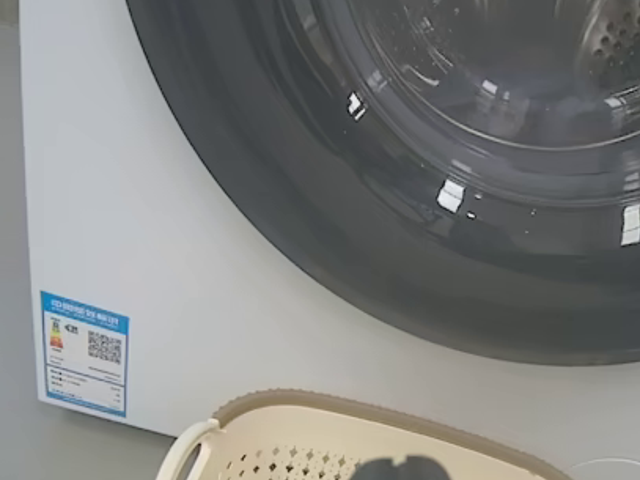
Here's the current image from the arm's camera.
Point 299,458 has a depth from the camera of 539 mm.
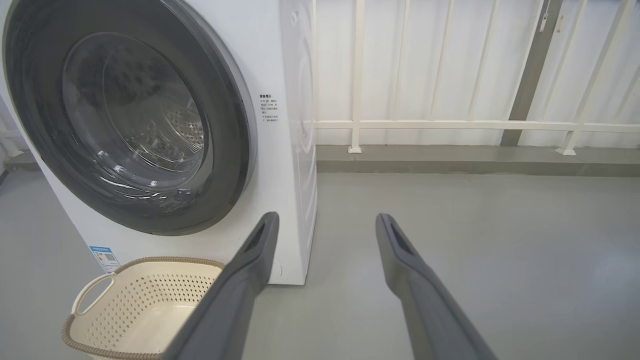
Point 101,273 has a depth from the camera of 682 mm.
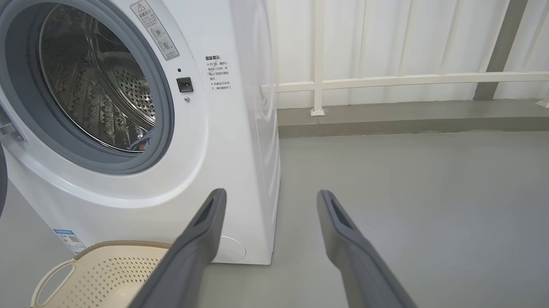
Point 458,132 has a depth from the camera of 1087 mm.
